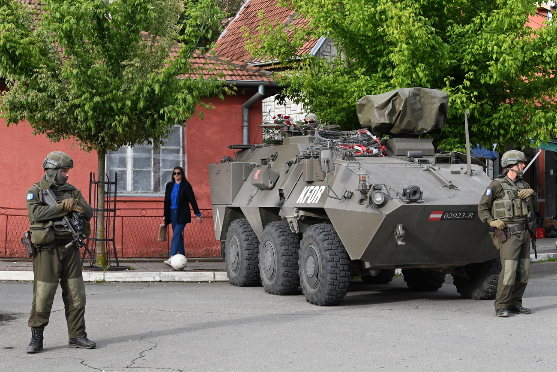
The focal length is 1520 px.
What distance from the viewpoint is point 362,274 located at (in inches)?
803

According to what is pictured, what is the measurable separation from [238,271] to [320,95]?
6337 mm

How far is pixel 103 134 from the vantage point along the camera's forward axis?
79.8 ft

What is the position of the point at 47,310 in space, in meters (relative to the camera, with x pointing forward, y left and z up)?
(13.52, 2.06, -1.11)

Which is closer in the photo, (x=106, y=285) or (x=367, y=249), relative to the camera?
(x=367, y=249)

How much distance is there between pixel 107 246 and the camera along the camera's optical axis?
27.2m

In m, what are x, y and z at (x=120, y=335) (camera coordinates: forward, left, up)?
(14.78, 1.54, -1.45)

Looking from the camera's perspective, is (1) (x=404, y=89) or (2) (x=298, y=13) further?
(2) (x=298, y=13)

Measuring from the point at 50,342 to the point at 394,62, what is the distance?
43.0 ft

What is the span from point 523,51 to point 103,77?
7.52 metres

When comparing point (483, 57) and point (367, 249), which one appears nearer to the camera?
point (367, 249)

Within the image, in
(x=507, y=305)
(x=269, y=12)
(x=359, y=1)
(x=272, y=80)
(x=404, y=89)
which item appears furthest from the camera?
(x=269, y=12)

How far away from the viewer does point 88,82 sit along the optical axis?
23895 mm

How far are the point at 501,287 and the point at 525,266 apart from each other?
50 cm

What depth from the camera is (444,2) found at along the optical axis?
27.1 meters

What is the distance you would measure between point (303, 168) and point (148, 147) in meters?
12.0

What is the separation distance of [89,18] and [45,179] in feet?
32.1

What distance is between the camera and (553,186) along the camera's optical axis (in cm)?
5577

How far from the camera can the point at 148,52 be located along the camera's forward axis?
83.6 ft

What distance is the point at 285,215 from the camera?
20690 millimetres

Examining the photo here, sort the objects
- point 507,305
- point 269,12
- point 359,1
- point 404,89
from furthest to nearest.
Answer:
point 269,12
point 359,1
point 404,89
point 507,305

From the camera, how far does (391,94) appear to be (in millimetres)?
21640

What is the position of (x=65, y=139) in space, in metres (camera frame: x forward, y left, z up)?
(27.97, 3.92, 0.85)
